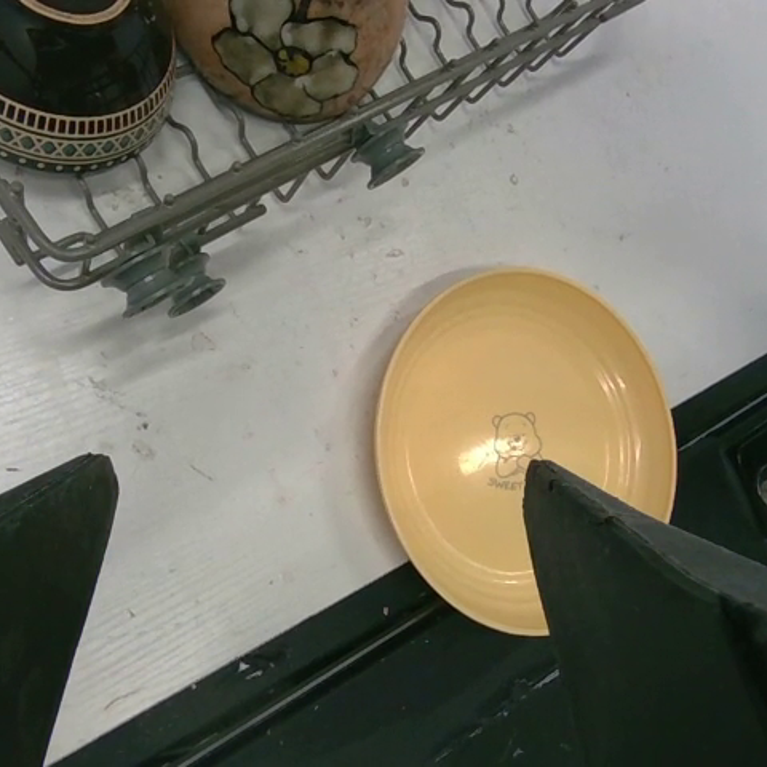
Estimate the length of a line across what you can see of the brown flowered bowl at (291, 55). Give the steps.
True size ≈ 9.8 cm
Edges: (192, 60), (389, 60)
Size in pixels = 389 - 192 = 197 px
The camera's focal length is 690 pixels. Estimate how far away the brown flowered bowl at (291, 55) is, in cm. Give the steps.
Depth = focal length * true size / size in pixels = 690 * 9.8 / 197 = 34.3 cm
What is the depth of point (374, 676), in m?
0.352
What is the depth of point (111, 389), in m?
0.320
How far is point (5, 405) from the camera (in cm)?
30.2
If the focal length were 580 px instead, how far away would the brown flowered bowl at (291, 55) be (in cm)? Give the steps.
Depth = focal length * true size / size in pixels = 580 * 9.8 / 197 = 28.9 cm
